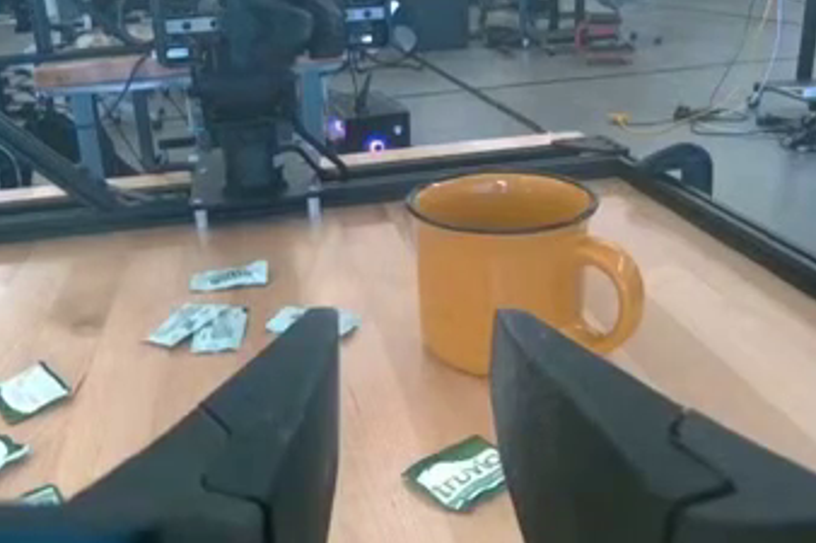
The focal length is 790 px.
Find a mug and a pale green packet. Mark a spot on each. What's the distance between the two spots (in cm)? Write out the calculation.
Mug: at (505, 244), depth ≈ 41.9 cm
Pale green packet: at (457, 474), depth ≈ 37.3 cm
Gap in the image plane ≈ 11.3 cm
Depth gap = 41.9 - 37.3 = 4.6 cm
Straight-line distance = √(gap in the image plane² + depth gap²) = √(11.3² + 4.6²) = 12.2 cm
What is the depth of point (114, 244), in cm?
71.8
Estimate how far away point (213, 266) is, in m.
0.65
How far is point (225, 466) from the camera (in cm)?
6.4
